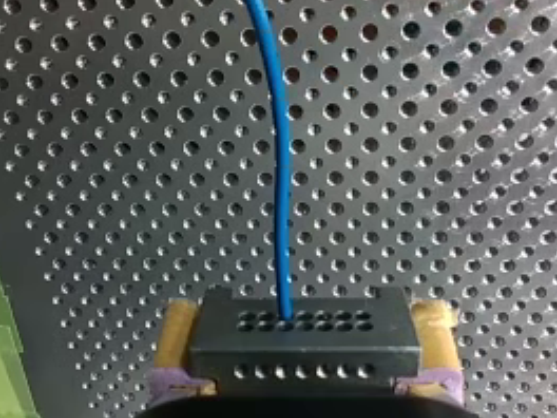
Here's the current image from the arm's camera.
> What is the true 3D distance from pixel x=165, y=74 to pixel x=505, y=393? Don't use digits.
Thirty centimetres
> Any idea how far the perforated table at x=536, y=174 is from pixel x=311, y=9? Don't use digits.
Fifteen centimetres
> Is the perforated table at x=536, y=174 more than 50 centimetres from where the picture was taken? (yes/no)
No
